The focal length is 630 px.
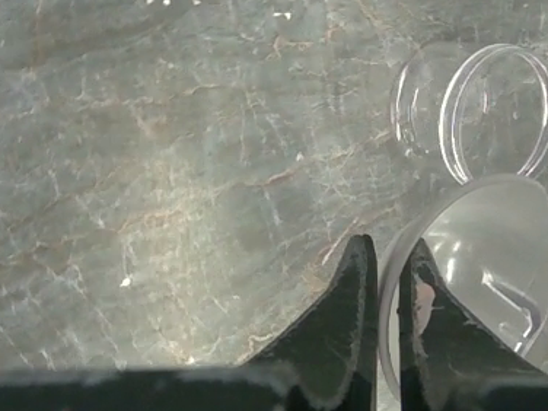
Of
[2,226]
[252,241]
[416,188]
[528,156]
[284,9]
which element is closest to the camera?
[2,226]

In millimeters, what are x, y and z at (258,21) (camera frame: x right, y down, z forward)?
(-7, -91, 313)

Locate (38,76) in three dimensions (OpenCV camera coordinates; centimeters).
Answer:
(-9.5, -5.4, 28.0)

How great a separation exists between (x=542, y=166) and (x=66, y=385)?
0.451 metres

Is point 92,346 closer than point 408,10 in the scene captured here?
Yes

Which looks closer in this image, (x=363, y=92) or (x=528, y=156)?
(x=363, y=92)

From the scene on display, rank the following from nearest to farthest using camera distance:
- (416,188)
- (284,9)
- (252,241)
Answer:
(284,9), (252,241), (416,188)

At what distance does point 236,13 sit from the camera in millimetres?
308

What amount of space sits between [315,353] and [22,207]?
23.8 centimetres

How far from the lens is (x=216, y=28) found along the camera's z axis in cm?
30.5

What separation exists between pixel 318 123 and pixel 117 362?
156mm

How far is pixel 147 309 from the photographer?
329 millimetres

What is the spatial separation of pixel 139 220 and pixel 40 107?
2.63 inches

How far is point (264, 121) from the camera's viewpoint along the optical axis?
0.329 meters

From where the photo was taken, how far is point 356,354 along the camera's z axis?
0.080 meters

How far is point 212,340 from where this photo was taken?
1.149 feet

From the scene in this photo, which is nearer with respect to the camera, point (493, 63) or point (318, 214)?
point (318, 214)

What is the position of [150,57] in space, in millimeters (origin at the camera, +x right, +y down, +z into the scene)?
(-54, -67, 296)

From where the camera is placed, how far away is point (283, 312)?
365 mm

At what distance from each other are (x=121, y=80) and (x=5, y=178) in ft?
0.203

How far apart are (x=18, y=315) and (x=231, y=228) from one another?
0.101 meters

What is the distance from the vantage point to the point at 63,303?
0.310 m

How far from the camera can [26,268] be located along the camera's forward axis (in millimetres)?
299
